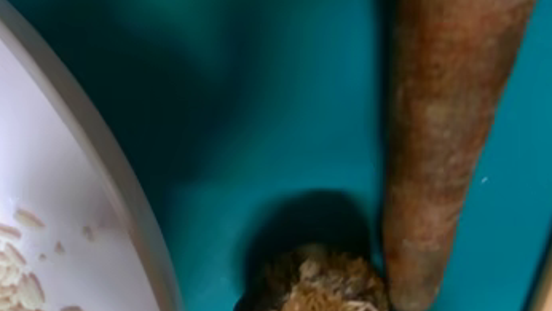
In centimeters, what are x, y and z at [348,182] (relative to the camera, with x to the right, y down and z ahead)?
(1.6, 0.7, 12.6)

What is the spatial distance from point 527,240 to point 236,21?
0.287ft

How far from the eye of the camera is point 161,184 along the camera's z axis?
12.3 centimetres

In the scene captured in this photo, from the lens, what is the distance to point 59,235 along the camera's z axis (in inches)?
4.26

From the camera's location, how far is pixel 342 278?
0.381 ft

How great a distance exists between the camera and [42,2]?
0.106m

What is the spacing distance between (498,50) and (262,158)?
0.168ft

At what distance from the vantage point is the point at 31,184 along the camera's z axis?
0.343 feet

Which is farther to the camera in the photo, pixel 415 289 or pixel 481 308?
pixel 481 308

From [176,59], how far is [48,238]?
4.9 centimetres

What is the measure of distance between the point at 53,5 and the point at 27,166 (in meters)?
0.034

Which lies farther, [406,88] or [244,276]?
[244,276]

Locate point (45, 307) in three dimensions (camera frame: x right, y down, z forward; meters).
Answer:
(-0.054, 0.036, 0.113)

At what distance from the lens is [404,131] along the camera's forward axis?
0.107 metres

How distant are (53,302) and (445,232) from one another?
0.089 m

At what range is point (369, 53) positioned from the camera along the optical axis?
115mm

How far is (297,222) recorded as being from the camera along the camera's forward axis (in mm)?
129

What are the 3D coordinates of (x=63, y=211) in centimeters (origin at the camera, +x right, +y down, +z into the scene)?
(-4.6, 1.2, 10.6)

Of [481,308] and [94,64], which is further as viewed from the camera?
[481,308]

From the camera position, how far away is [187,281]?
0.133m

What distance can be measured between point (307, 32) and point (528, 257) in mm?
79
